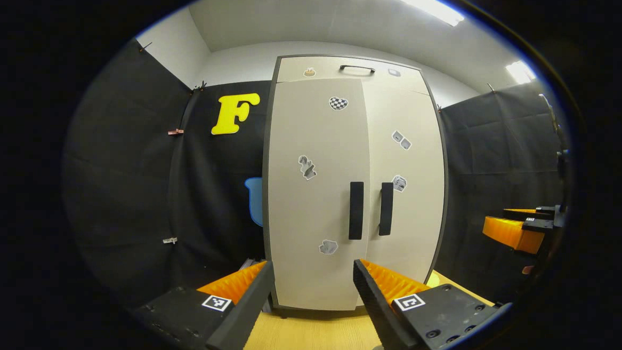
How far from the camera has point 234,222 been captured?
87.9 centimetres

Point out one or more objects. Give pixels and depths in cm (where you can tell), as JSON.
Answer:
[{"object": "curved handle", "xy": [357, 68], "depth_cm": 47.1}, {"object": "cabinet", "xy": [354, 191]}, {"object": "light wooden table", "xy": [314, 335]}]

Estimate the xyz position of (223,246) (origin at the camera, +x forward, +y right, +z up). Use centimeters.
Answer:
(84.0, -53.2, -48.0)

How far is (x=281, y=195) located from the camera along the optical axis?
41.4 cm

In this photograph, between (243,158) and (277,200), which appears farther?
(243,158)

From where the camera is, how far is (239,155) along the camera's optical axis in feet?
3.05

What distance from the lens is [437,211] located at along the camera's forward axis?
39.3 centimetres

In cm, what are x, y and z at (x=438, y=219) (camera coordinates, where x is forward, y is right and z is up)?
(38.8, 38.3, -14.6)

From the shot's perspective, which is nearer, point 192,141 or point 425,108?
point 425,108

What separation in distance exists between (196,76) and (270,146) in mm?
1341

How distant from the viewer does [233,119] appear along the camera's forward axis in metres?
0.94

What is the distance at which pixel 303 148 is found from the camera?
40.7cm

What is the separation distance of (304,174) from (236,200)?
665 millimetres

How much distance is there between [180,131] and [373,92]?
107.4 cm

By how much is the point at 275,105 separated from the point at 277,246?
17.44 inches

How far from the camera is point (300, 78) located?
474mm

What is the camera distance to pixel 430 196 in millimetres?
399

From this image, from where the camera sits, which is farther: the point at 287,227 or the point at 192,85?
the point at 192,85
